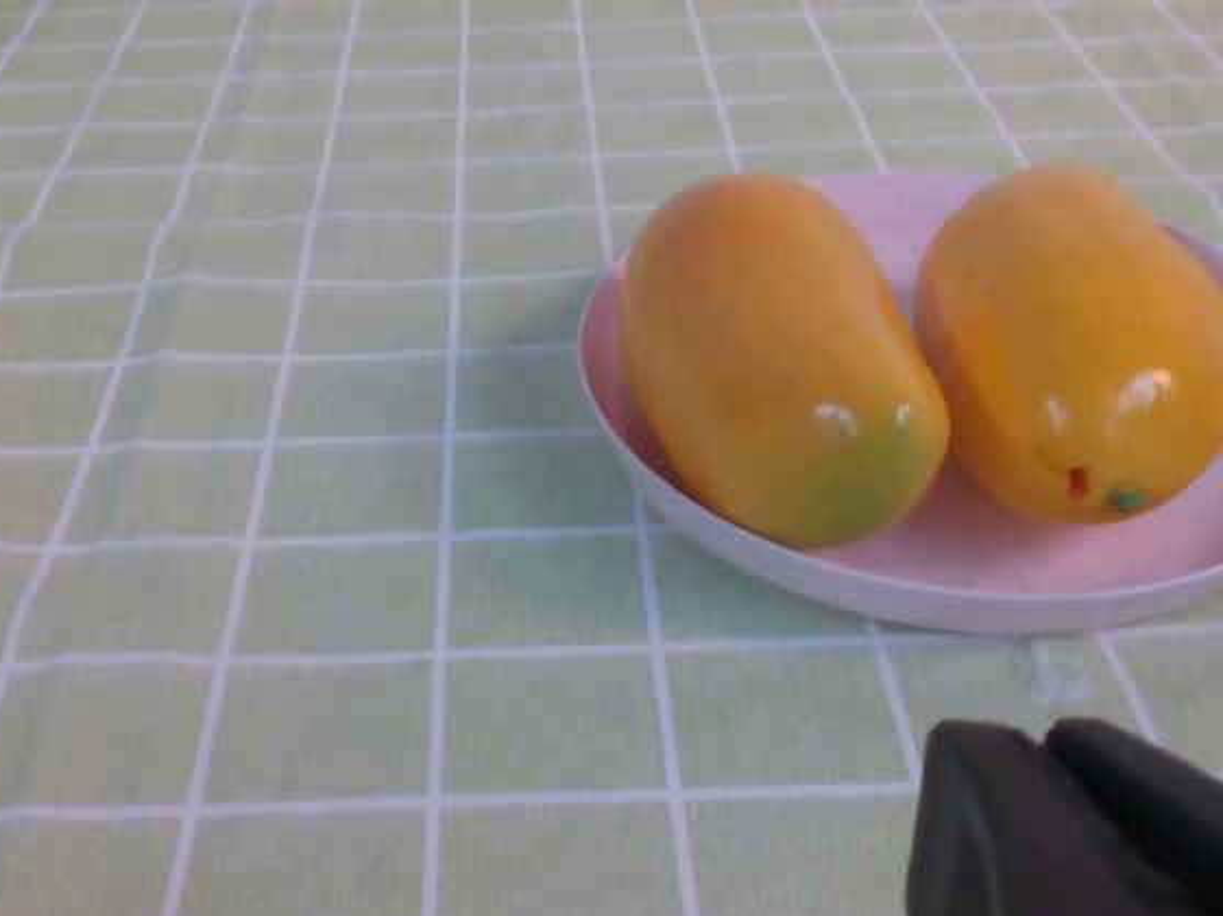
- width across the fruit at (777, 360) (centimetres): 6.1
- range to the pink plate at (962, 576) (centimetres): 29.9
